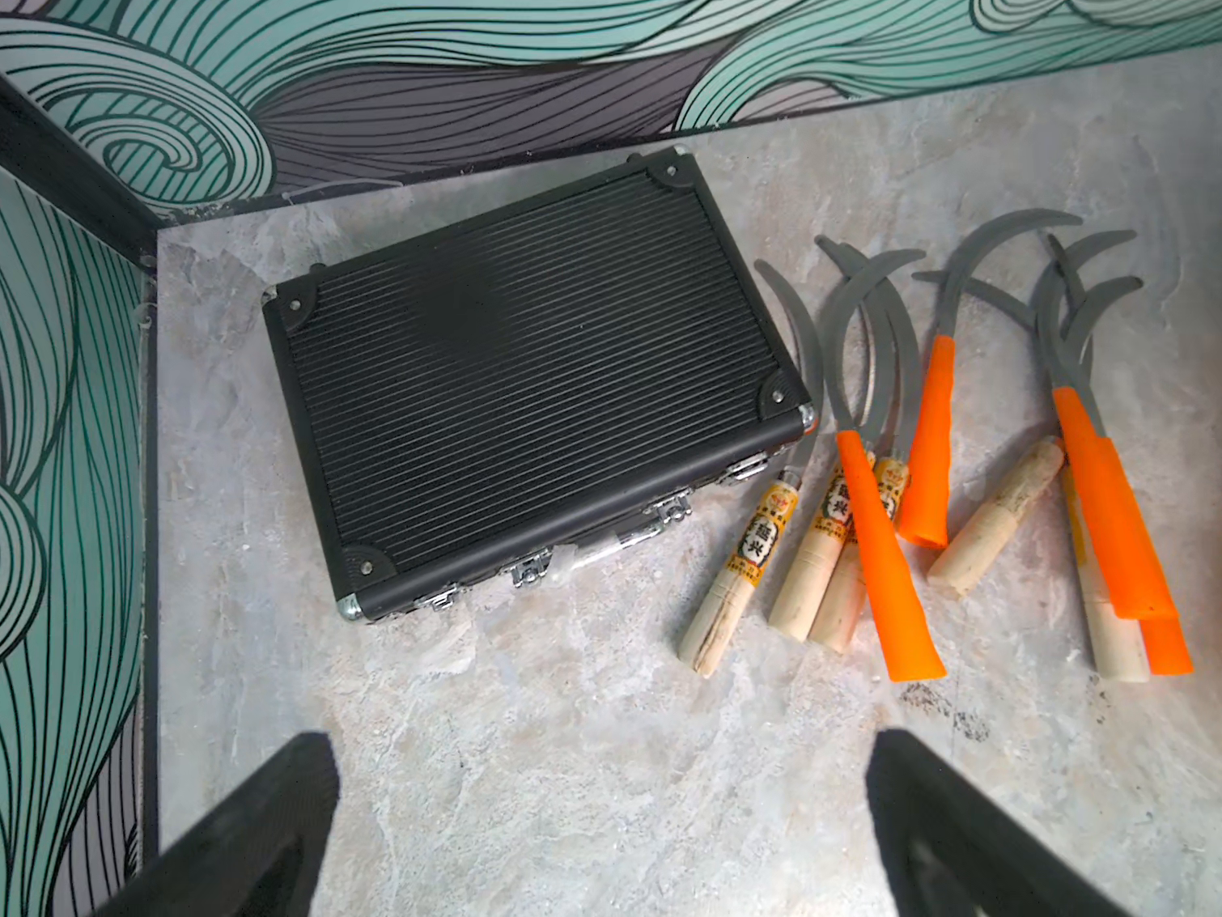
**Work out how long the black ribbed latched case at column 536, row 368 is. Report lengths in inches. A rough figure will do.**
Around 11 inches long.

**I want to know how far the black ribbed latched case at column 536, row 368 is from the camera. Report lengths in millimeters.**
332 millimeters or so.

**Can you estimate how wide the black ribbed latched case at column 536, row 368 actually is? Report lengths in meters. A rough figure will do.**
I'd say 0.20 meters.

